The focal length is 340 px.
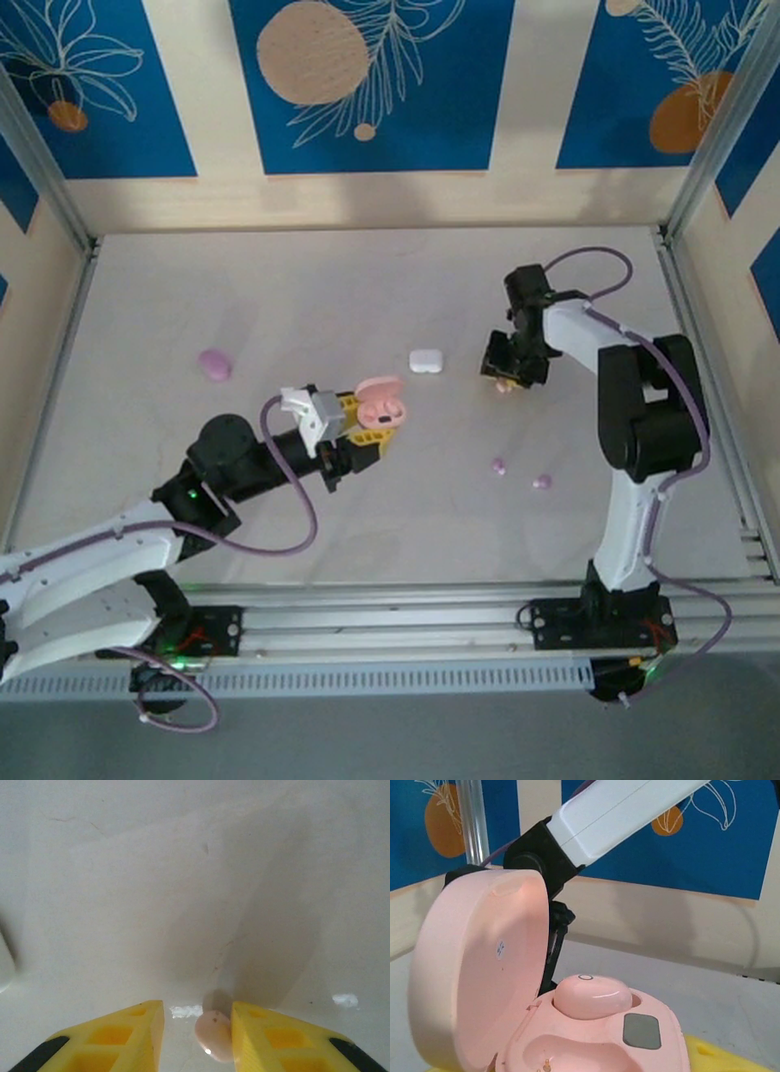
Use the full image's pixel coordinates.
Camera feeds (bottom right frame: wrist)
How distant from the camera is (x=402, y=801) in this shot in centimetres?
66.7

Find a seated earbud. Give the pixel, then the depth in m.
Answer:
(592, 997), 0.089 m

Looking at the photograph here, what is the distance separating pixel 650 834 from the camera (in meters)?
0.67

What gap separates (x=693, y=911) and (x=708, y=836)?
15.1 cm

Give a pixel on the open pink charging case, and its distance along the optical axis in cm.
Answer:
[599,1070], 7.4 cm

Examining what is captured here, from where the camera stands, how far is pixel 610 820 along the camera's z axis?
0.940 ft

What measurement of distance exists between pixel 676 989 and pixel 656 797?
15.36 inches

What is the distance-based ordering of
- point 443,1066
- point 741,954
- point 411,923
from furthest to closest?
point 411,923, point 741,954, point 443,1066

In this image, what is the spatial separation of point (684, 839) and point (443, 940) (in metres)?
0.65

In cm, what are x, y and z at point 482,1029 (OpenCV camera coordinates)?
(-2.2, 2.2, 7.2)

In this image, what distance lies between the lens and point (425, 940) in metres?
0.06

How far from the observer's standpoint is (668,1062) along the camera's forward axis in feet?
0.23

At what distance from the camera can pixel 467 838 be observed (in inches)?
32.76

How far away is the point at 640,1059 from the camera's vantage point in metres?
0.07

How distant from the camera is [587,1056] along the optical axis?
0.251ft

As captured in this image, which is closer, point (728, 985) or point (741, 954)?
point (728, 985)

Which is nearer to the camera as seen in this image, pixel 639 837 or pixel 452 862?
pixel 639 837

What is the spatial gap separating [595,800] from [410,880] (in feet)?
1.86

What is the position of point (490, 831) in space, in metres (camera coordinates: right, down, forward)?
(-0.232, -0.232, 0.834)
